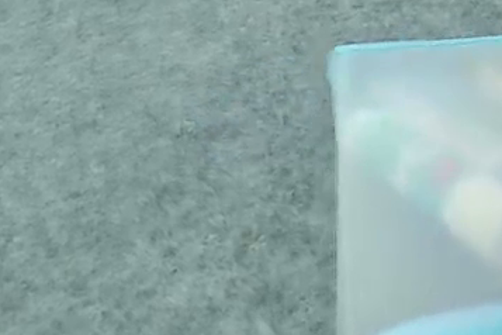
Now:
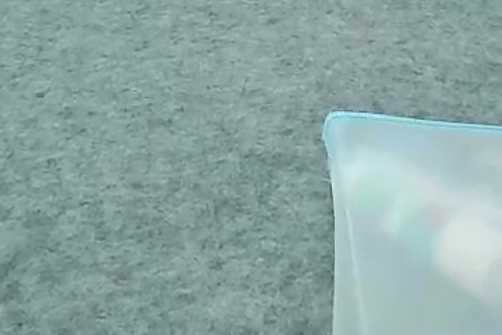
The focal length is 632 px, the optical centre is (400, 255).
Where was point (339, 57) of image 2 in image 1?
[253, 11]
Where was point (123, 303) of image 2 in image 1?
[85, 314]
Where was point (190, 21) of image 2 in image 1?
[98, 16]
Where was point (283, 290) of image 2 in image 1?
[239, 262]
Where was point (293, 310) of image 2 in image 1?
[253, 279]
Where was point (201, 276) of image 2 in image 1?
[157, 268]
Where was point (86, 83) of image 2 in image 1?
[8, 106]
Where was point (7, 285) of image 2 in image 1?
out of view
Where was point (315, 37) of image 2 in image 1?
out of view
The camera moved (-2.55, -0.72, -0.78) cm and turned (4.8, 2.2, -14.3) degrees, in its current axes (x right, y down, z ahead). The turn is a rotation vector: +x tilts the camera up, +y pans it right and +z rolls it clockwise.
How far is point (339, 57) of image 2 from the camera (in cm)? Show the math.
Match in image 1: (253, 11)
Lens distortion: small
With the camera's turn undone = (253, 11) rotated by (-4.8, -2.2, 14.3) degrees = (289, 37)
Shift in x = 289 - 339 = -50 px
Pixels from centre = 289 - 400 = -111 px
Depth = (focal length * move right - pixels from centre * move ahead) / shift = (632 * (-2.55) - (-111) * (-0.78)) / (-50) = (-1611.6 - 86.58) / (-50) = -1698.18 / (-50) = 34.0 cm
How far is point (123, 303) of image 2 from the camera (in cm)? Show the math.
Match in image 1: (85, 314)
Lens distortion: small
With the camera's turn undone = (85, 314) rotated by (-4.8, -2.2, 14.3) degrees = (41, 284)
Shift in x = 41 - 123 = -82 px
Pixels from centre = 41 - 400 = -359 px
Depth = (focal length * move right - pixels from centre * move ahead) / shift = (632 * (-2.55) - (-359) * (-0.78)) / (-82) = (-1611.6 - 280.02) / (-82) = -1891.62 / (-82) = 23.1 cm
